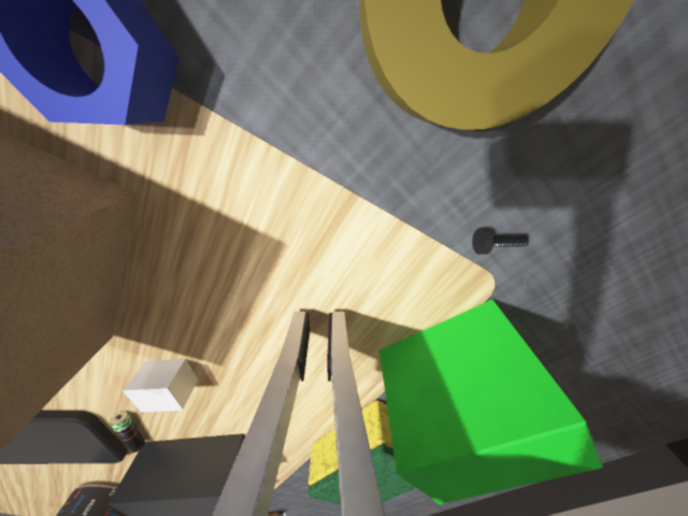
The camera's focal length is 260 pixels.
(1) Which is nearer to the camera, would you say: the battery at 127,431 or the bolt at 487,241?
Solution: The bolt
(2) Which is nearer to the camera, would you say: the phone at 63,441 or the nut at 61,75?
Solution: The nut
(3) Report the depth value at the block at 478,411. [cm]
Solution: 10.5 centimetres
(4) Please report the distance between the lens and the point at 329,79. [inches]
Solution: 3.5 inches
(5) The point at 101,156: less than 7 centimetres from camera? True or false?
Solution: False
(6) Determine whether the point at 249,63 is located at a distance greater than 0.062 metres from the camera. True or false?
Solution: True
